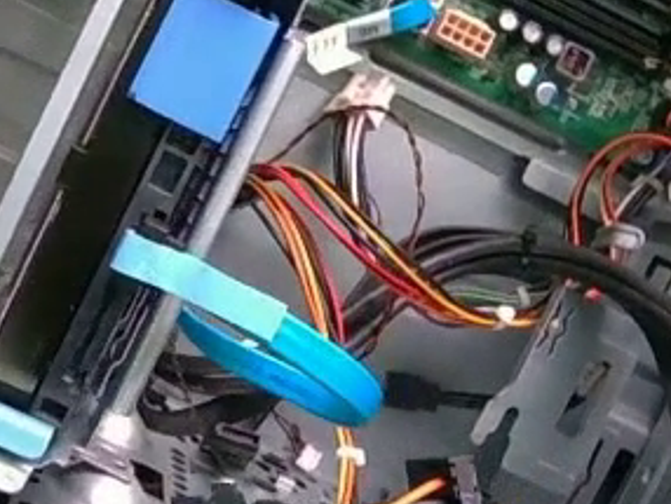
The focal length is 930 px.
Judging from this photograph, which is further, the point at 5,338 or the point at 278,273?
the point at 278,273

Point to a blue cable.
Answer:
(256, 327)

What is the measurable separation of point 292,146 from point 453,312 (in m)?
0.09

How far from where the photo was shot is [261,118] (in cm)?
19.6

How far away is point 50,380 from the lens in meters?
0.19

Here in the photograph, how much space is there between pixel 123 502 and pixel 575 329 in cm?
16.4

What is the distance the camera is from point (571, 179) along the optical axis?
0.36 meters

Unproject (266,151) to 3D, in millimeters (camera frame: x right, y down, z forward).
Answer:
(-26, -37, 341)

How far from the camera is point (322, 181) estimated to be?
0.978 ft

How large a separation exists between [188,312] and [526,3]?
176 millimetres

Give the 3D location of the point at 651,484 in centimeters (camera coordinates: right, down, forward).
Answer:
(11.1, 8.3, 36.3)

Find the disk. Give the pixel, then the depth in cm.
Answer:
(139,221), 18.8 cm

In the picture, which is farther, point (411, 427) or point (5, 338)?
point (411, 427)

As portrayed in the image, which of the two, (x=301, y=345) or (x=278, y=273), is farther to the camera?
(x=278, y=273)

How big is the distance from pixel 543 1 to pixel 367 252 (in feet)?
0.39

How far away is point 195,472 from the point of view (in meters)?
0.29

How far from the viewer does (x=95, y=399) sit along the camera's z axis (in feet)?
0.65

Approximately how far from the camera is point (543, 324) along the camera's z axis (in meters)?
0.31

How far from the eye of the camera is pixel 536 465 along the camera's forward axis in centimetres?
31.9
